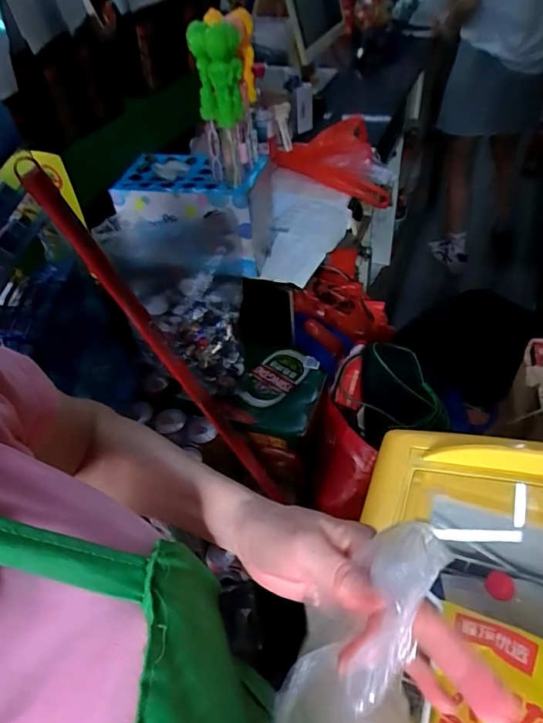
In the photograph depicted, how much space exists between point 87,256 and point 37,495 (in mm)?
313

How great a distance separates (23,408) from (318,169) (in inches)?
37.18

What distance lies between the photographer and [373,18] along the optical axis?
1.539m

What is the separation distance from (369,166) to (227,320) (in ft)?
1.738

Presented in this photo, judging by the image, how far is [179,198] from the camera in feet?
2.421

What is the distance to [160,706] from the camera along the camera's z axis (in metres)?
0.202

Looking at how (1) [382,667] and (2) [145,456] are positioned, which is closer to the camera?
(1) [382,667]

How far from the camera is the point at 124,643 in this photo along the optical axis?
206 millimetres

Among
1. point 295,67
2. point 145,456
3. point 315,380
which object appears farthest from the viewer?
point 295,67

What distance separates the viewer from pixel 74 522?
0.230m

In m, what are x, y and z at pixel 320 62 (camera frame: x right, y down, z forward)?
(0.160, -0.979, 1.531)

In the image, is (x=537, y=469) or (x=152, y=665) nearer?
(x=152, y=665)

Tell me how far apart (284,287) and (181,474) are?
1.670 ft

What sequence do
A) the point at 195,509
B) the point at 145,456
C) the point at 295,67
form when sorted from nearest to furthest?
the point at 195,509 → the point at 145,456 → the point at 295,67

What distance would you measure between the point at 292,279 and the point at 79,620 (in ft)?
2.115

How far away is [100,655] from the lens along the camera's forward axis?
19.8 centimetres

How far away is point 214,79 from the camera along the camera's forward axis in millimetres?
598

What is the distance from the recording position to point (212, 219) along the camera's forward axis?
741 mm

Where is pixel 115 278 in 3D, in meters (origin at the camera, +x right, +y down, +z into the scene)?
(-0.165, -0.088, 0.495)

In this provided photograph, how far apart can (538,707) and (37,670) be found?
493 mm

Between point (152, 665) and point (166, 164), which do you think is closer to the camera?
point (152, 665)

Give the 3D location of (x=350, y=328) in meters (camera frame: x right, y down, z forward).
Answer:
(0.174, -0.072, 1.029)

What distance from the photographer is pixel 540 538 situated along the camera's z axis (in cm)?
56.0
